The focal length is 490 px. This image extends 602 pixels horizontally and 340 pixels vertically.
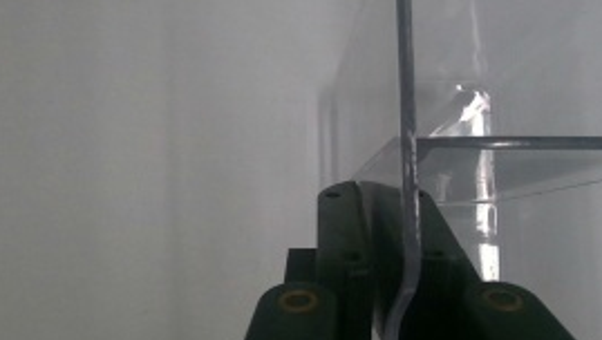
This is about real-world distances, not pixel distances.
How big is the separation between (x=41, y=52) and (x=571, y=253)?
20.2 centimetres

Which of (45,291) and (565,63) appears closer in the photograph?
(45,291)

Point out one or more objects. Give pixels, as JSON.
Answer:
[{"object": "clear wall", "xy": [399, 57]}]

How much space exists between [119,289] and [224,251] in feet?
0.118

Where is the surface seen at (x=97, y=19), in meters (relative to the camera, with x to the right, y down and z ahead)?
(-0.071, -0.052, 0.173)

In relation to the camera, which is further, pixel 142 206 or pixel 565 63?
pixel 565 63

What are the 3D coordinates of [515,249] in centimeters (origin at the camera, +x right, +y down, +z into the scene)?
(7.9, 2.9, 17.5)

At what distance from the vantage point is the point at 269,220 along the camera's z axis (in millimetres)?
169

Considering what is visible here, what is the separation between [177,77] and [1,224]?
7.5 cm

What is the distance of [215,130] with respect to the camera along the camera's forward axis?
0.562 feet

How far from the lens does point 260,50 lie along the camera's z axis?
17.7cm

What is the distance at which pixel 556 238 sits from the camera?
0.177m

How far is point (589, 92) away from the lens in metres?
0.188

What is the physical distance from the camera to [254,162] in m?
0.171

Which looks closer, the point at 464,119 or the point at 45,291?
the point at 45,291

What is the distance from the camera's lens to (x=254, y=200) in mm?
169

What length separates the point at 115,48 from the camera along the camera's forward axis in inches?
6.78
